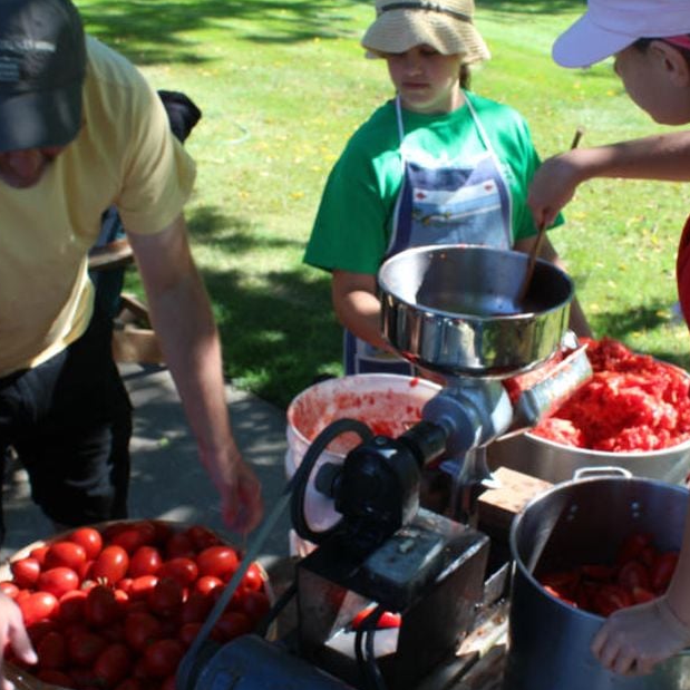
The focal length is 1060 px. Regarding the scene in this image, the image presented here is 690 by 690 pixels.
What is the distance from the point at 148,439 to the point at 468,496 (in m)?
2.69

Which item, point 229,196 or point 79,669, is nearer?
point 79,669

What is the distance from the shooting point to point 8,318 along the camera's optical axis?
2.34 metres

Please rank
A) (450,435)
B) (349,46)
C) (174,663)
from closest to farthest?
1. (450,435)
2. (174,663)
3. (349,46)

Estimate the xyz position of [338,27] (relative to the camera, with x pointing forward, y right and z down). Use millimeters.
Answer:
(13505, -86, -4062)

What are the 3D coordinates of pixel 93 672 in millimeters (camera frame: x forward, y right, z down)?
(2119, -496, 645)

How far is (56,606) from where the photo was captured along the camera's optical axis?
7.29 feet

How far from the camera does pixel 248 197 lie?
7492 mm

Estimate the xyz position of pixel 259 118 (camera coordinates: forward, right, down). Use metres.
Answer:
(9.51, -0.77, -2.03)

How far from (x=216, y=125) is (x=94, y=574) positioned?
24.1 feet

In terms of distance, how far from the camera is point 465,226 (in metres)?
2.81

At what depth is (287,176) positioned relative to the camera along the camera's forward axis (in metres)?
7.96

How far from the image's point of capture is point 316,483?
1512 mm

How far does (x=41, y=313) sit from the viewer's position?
240 centimetres

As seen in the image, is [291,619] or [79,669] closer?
[291,619]

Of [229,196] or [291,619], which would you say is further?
[229,196]

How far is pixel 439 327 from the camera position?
160 centimetres

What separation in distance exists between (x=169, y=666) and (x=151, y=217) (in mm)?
945

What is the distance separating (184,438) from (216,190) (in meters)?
3.51

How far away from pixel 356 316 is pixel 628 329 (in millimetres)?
3156

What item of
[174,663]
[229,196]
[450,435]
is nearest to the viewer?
[450,435]

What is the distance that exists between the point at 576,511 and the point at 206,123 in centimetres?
789

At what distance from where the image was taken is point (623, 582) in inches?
70.6
